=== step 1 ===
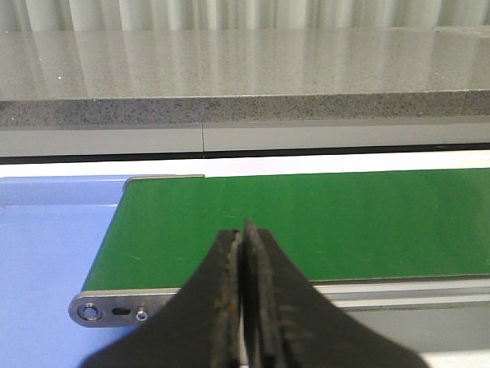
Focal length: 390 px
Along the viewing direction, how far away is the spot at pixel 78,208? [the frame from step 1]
46cm
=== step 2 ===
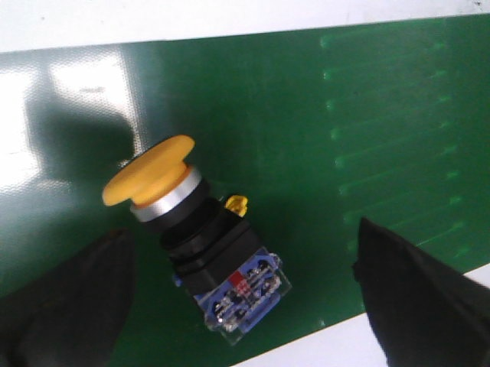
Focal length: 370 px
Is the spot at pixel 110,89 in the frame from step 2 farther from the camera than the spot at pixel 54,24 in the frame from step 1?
no
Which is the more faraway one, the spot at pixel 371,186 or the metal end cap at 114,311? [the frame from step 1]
the spot at pixel 371,186
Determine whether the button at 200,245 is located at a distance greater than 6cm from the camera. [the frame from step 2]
yes
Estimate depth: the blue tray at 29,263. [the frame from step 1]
38cm
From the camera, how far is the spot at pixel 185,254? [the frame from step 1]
30cm
